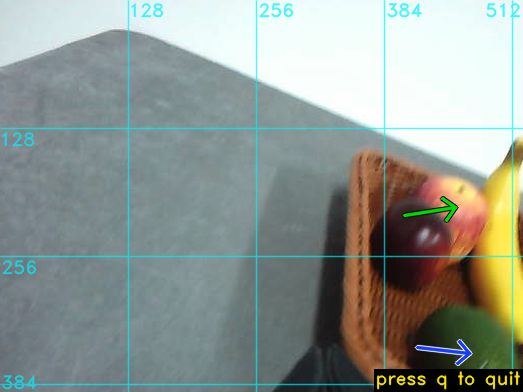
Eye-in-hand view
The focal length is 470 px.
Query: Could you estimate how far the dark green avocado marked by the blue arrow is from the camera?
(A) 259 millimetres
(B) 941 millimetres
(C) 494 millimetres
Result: A
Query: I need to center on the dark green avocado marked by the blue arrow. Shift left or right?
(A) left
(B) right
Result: B
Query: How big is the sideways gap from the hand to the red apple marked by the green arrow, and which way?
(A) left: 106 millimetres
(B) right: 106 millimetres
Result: B
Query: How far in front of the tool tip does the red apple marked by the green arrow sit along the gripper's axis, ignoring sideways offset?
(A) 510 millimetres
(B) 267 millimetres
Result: B
